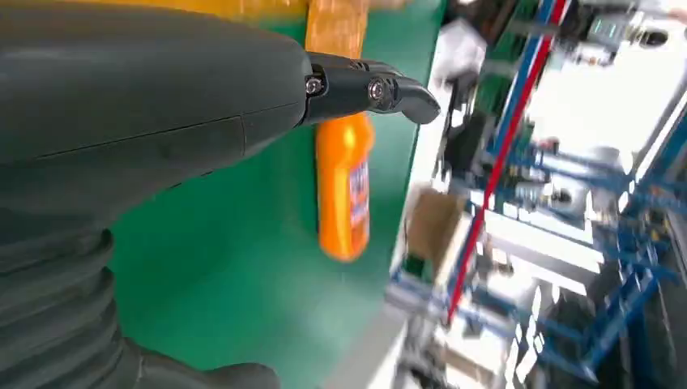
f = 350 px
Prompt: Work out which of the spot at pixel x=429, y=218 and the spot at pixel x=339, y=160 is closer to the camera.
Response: The spot at pixel x=339, y=160.

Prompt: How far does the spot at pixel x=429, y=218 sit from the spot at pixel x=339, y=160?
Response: 66.0 centimetres.

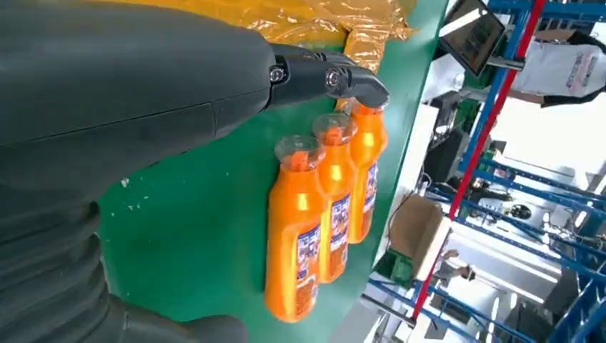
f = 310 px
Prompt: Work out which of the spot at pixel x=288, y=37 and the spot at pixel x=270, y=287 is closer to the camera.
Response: The spot at pixel x=288, y=37.

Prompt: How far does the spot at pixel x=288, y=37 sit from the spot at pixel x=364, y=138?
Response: 19.1 centimetres.

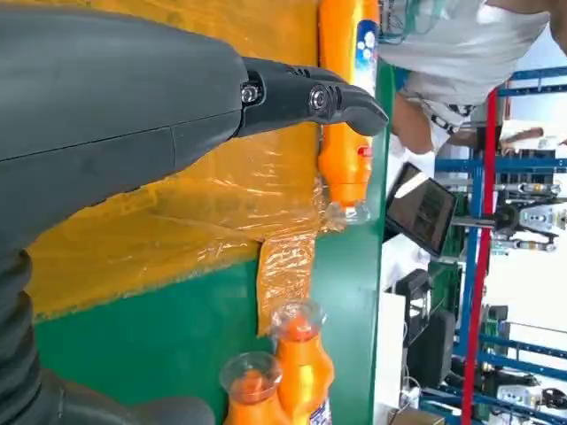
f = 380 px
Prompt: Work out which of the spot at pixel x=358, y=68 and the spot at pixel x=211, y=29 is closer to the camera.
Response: The spot at pixel x=211, y=29.

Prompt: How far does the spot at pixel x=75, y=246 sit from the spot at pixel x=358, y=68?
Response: 37.8 centimetres.

